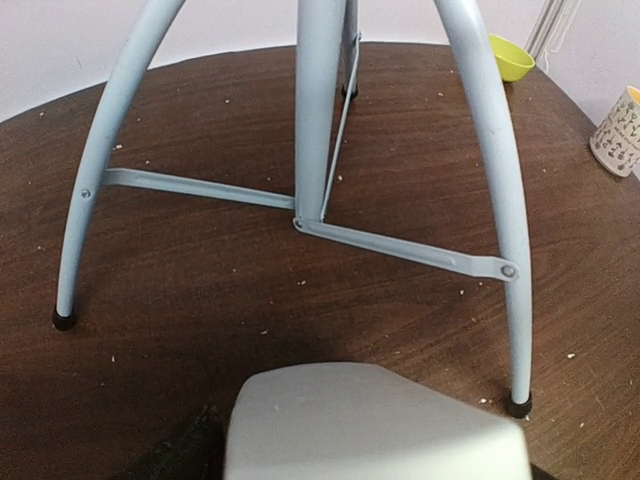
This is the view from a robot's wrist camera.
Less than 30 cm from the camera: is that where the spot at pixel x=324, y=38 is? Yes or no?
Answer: yes
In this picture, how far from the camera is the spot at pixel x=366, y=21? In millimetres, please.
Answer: 467 mm from the camera.
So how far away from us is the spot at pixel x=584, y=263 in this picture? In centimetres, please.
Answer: 29.2 cm, roughly.
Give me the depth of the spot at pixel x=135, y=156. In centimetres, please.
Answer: Roughly 31.2 cm from the viewpoint.
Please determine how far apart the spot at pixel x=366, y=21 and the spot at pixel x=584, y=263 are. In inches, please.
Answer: About 18.9 in.
